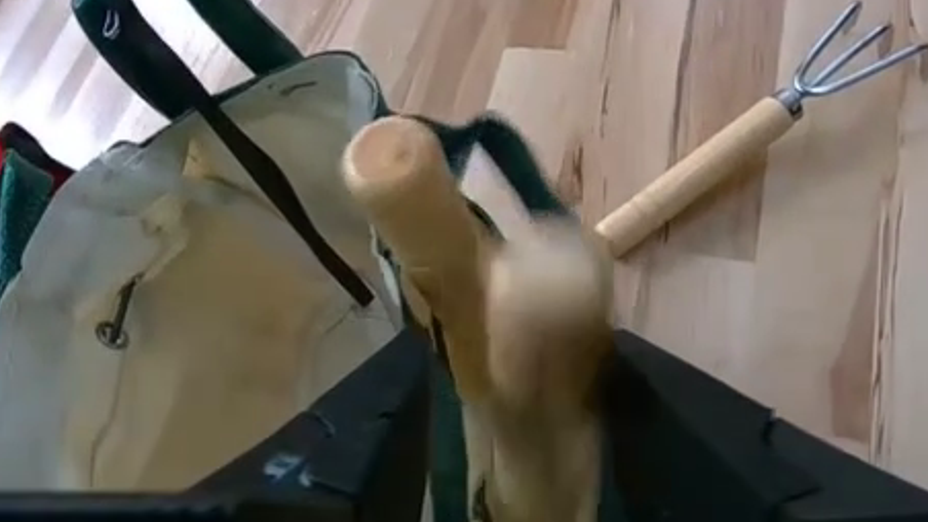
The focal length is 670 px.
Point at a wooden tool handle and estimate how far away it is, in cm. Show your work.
Pixel: (752, 132)
Edge pixels: (607, 240), (785, 108)
Size in pixels = sqrt((785 - 607)**2 + (240 - 108)**2) = 222 px
Real size ~ 9.3 cm
Distance = focal length * real size / size in pixels = 670 * 9.3 / 222 = 28.1 cm
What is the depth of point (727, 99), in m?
0.313
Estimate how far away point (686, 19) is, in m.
0.337
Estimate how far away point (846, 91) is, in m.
0.298
